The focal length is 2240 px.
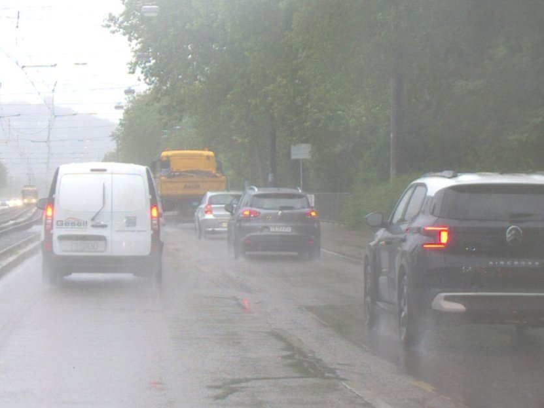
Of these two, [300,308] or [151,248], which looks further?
[151,248]

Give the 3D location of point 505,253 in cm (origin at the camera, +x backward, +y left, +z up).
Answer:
(-1957, -202, -43)

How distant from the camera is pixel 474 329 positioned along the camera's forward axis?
19.7 metres

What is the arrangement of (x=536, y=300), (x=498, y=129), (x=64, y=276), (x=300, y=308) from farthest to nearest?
1. (x=498, y=129)
2. (x=64, y=276)
3. (x=300, y=308)
4. (x=536, y=300)

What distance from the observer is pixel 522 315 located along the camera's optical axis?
64.3 feet

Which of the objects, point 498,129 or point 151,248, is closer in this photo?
point 151,248

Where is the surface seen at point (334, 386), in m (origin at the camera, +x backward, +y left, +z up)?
(-16.01, -0.44, -1.29)

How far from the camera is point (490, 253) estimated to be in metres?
19.6

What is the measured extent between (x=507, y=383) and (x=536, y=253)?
114cm

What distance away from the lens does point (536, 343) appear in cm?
1947

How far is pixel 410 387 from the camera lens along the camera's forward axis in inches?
644

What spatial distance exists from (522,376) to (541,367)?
159 cm

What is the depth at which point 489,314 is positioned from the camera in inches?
769

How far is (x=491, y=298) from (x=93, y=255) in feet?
40.5

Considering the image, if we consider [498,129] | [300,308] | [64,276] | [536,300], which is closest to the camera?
[536,300]

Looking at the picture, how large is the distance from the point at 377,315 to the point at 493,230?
3.47 metres

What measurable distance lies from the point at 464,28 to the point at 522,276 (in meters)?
19.3

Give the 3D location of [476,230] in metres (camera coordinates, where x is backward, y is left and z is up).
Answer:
(-19.51, -1.76, -0.23)

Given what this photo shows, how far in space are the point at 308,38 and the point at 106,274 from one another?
159 ft

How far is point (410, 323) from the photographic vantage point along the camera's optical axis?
858 inches

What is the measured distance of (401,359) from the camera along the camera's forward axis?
19474mm

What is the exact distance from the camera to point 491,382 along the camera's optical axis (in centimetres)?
1962
